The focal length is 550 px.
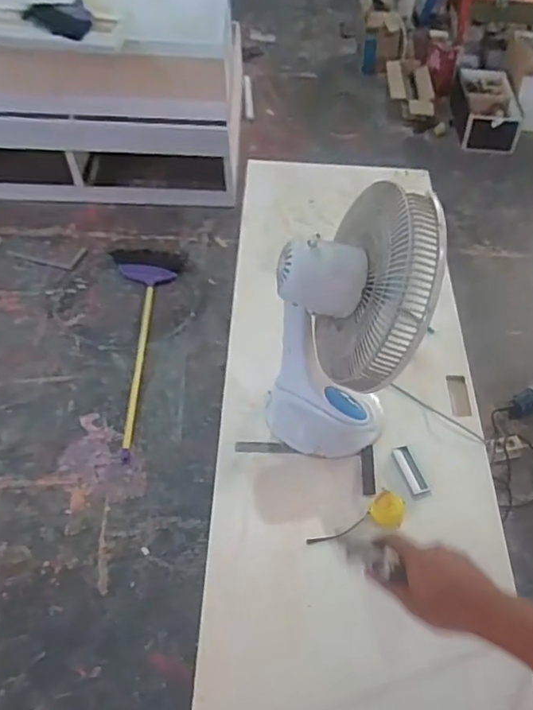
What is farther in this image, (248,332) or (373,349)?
(248,332)

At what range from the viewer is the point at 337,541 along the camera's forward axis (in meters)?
1.05

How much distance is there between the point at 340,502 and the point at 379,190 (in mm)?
612

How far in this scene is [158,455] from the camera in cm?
198.6

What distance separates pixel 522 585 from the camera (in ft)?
5.21

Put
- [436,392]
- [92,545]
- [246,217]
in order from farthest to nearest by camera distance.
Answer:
[246,217], [92,545], [436,392]

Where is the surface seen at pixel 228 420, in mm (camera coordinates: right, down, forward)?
(-83, 162, 1292)

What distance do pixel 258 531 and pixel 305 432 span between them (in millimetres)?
264

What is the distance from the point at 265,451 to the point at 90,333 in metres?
1.48

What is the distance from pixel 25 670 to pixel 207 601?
2.821 feet

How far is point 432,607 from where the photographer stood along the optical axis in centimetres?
50.4

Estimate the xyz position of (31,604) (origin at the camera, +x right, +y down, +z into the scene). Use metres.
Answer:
(-0.703, 0.754, 1.613)

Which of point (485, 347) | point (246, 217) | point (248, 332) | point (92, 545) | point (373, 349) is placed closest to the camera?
point (373, 349)

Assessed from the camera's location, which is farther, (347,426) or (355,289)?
(347,426)

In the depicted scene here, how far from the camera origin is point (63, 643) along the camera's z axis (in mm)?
1524

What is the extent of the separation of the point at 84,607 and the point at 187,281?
61.52 inches

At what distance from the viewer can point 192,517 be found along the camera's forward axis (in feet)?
5.83

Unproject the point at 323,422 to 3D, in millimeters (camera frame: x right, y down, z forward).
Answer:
(131, 158, 1224)

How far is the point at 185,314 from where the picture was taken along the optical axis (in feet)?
8.21

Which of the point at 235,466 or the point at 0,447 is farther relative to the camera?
the point at 0,447

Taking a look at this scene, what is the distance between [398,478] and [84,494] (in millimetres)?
1166

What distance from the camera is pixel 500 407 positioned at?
2082mm

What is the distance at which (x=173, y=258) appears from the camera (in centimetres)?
290.1
